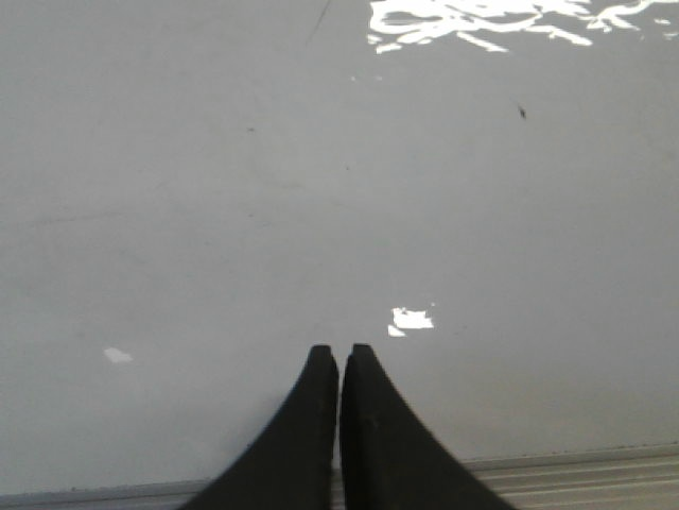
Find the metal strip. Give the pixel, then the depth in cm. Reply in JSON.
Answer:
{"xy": [594, 476], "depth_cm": 14.2}

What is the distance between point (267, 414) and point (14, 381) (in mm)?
72

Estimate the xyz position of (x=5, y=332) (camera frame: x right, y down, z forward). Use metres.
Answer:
(-0.095, 0.028, 0.150)

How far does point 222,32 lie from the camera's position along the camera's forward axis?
0.156 meters

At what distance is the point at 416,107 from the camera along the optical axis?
153 mm

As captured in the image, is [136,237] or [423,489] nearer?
[423,489]

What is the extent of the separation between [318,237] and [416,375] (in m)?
0.047

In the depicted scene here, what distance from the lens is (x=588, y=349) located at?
14.5cm

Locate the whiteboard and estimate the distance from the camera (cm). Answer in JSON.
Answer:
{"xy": [319, 191], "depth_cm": 15.1}

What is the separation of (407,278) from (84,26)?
0.398ft

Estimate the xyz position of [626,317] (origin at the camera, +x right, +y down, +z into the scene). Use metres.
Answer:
(0.079, 0.023, 0.146)

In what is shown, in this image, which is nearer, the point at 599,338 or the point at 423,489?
the point at 423,489

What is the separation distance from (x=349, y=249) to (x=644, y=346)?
3.35 inches

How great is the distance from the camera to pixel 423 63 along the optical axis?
15.3 cm

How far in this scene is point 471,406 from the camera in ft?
0.477

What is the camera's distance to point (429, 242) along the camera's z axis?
0.489ft

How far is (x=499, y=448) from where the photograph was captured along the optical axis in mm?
144

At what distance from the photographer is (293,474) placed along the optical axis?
67 millimetres

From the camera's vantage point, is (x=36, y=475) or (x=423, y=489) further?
(x=36, y=475)
